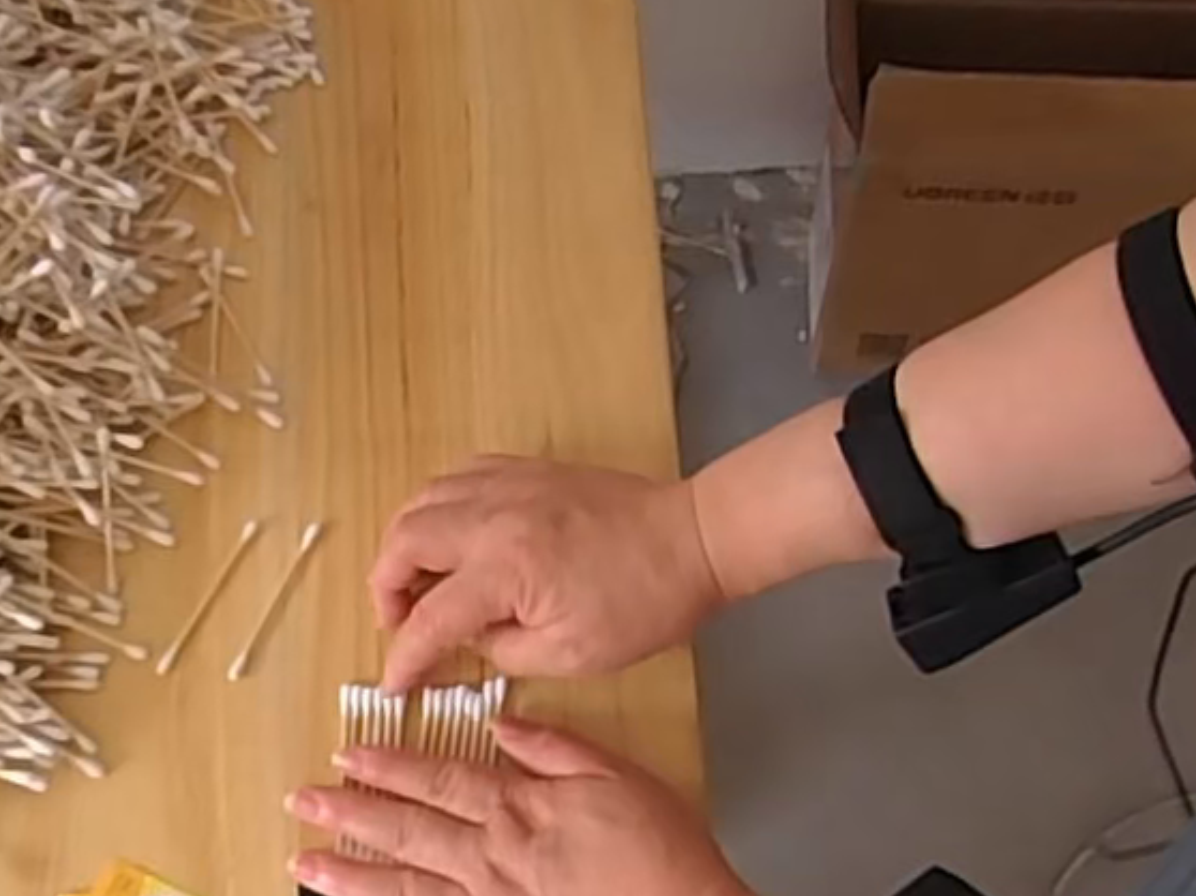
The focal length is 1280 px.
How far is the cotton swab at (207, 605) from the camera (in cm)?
53.3
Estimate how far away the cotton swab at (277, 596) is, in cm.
52.9
